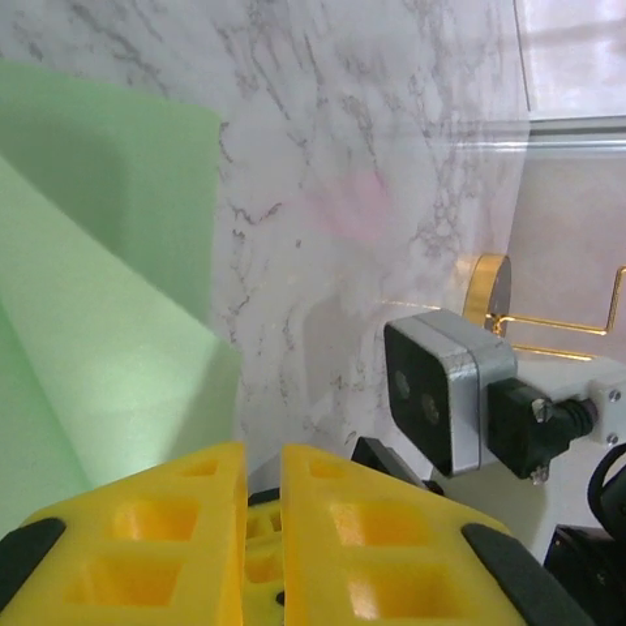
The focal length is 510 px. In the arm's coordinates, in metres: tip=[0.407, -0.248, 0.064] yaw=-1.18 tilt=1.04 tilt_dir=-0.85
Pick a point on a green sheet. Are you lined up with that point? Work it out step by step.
Green sheet: pixel (35, 359)
Where the gripper would land if lowered vertically: (80, 406)
Error right in the picture ~ -0.011 m
Error up in the picture ~ 0.015 m
Picture right, in the arm's axes = (cos(yaw), sin(yaw)) = (cos(-1.18), sin(-1.18)) = (0.381, -0.925)
Picture up, in the arm's axes = (-sin(yaw), cos(yaw)) = (0.925, 0.381)
Move = error right * picture right + error up * picture up = -0.011 * (0.381, -0.925) + 0.015 * (0.925, 0.381) = (0.010, 0.016) m
Goal = tip + move = (0.407, -0.248) + (0.010, 0.016) = (0.417, -0.232) m
Distance to move = sqrt(0.010**2 + 0.016**2) = 0.019 m
Lined up (within 0.02 m)? 0.019 < 0.02, so yes
